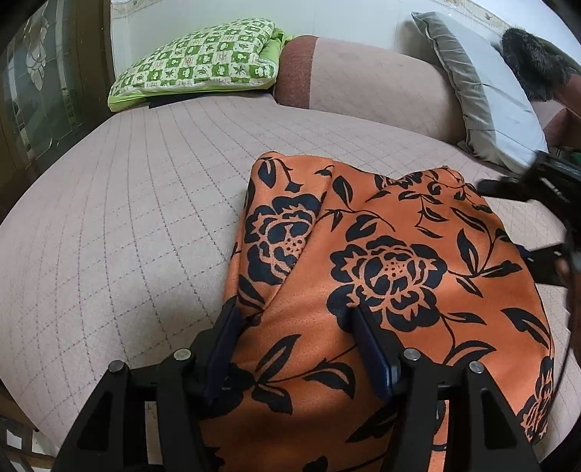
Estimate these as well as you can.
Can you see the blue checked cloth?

No

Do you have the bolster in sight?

Yes

